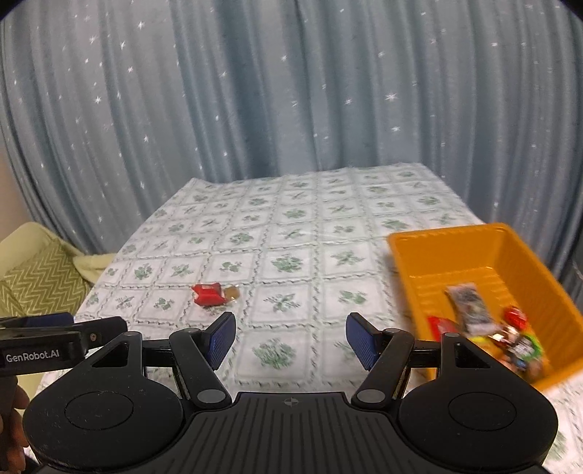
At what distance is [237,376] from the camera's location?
294mm

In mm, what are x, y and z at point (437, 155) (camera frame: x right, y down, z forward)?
(515, -338, 811)

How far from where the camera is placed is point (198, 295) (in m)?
0.390

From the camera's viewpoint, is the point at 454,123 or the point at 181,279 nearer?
the point at 181,279

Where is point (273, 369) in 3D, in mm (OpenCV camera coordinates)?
(-18, 135, 295)

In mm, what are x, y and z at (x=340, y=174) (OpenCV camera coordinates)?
(145, -223, 754)

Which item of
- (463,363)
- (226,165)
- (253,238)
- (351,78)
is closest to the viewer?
(463,363)

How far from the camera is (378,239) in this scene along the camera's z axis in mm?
466

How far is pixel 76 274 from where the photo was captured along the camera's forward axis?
976 millimetres

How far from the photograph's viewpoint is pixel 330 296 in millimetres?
378

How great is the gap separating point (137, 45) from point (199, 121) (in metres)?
0.382

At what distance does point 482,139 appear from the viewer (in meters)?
0.711

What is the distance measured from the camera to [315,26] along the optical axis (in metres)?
0.570

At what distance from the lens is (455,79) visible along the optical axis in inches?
25.19

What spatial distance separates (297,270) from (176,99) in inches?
28.05

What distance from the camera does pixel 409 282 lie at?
0.937 ft

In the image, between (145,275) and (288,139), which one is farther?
(288,139)

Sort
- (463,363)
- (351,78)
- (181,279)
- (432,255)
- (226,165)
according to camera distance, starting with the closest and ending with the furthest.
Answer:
(463,363)
(432,255)
(181,279)
(351,78)
(226,165)

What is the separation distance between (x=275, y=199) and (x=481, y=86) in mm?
785

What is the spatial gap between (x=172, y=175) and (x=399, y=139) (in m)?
0.778

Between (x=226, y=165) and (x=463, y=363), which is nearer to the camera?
(x=463, y=363)

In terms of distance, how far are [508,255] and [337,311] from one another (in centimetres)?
27.7

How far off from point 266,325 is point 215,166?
0.693 m
